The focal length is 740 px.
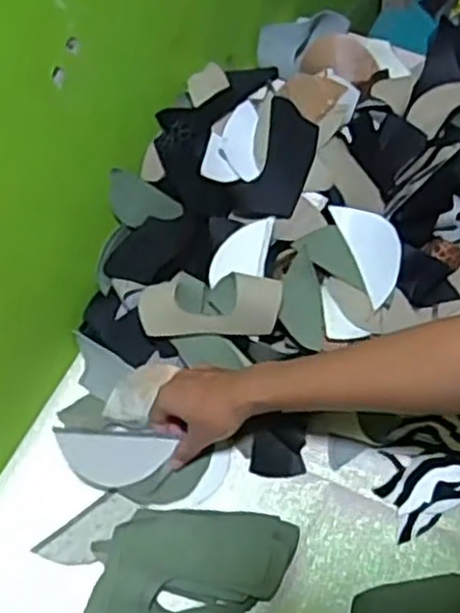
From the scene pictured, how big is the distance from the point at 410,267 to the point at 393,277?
0.062 feet

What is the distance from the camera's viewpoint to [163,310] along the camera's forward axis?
679 millimetres

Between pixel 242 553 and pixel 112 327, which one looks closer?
pixel 242 553

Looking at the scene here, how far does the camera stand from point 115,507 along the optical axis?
0.677 meters

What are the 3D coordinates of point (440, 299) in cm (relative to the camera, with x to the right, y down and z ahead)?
(20.1, -0.6, 69.9)

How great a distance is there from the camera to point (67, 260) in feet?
2.282

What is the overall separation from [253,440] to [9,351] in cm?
23.2

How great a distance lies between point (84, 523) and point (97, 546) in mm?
36

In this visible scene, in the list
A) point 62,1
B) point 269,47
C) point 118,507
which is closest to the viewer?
point 62,1

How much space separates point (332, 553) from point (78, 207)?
1.245ft

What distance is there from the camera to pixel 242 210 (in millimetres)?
713

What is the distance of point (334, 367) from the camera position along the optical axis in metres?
0.526

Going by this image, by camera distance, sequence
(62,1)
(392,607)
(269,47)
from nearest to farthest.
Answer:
1. (62,1)
2. (392,607)
3. (269,47)

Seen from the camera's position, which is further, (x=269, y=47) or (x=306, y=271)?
(x=269, y=47)

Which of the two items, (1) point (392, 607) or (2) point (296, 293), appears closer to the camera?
(1) point (392, 607)

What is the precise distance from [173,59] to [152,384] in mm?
315

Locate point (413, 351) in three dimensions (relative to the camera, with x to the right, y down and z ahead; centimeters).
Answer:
(12.3, 3.0, 49.1)

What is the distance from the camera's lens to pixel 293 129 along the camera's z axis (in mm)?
706

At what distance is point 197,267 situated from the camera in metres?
0.696

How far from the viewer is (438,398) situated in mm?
481

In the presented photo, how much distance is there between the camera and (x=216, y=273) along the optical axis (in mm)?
692

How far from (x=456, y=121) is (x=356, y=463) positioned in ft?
1.172

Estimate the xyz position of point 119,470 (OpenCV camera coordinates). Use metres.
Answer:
(-0.097, 0.146, 0.662)
